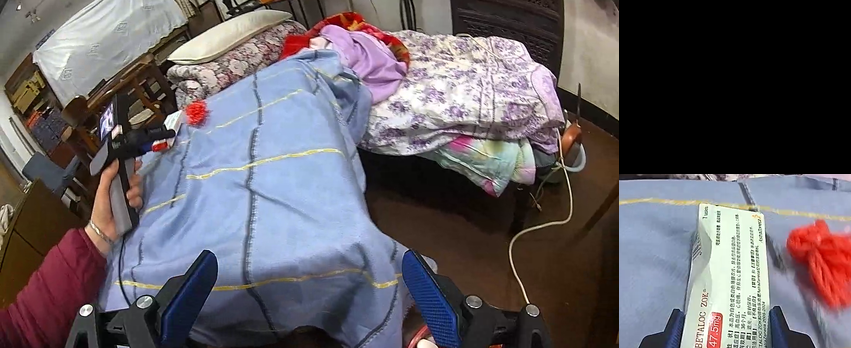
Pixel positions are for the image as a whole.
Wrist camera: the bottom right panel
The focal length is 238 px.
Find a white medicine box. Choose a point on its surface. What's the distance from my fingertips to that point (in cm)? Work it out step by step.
Where the fingertips would meet: at (727, 316), depth ≈ 13.1 cm
White medicine box: at (726, 300), depth ≈ 11.6 cm
Forward = object depth − fingertip depth = 11.6 − 13.1 = -1.5 cm
Right of the fingertips ≈ 0.0 cm
Down from the fingertips ≈ -1.2 cm
Straight-line distance = √(forward² + right² + down²) = √((-1.5)² + 0.0² + (-1.2)²) = 1.9 cm
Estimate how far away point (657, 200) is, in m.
0.207
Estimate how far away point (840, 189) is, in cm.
30.3
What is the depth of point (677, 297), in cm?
14.5
